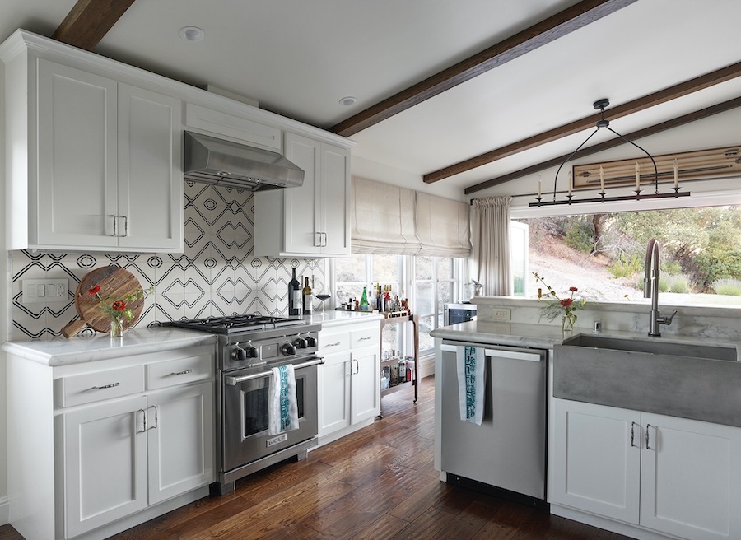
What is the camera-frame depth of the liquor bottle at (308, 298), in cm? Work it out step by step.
Edge pixels: (307, 277), (307, 315)
Physical span across the line of sight ≈ 30.4 cm
Span in the image = 315 − 277 = 38 px
Focal length ≈ 490 px
Depth = focal length × physical span / span in the image = 490 × 30.4 / 38 = 392.0 cm
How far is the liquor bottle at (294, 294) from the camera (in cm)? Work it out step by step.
Edge pixels: (294, 267), (294, 316)
Physical span across the line of sight ≈ 38.5 cm
Span in the image = 316 − 267 = 49 px
Depth = focal length × physical span / span in the image = 490 × 38.5 / 49 = 385.0 cm
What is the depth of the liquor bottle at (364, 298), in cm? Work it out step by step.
Edge pixels: (365, 286), (364, 310)
Physical span across the line of sight ≈ 21.8 cm
Span in the image = √((365 − 364)² + (310 − 286)²) = 24 px
Depth = focal length × physical span / span in the image = 490 × 21.8 / 24 = 445.1 cm
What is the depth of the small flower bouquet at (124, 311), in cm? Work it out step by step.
Edge pixels: (88, 292), (153, 292)
Physical span across the line of sight ≈ 35.8 cm
Span in the image = 153 − 88 = 65 px
Depth = focal length × physical span / span in the image = 490 × 35.8 / 65 = 269.9 cm
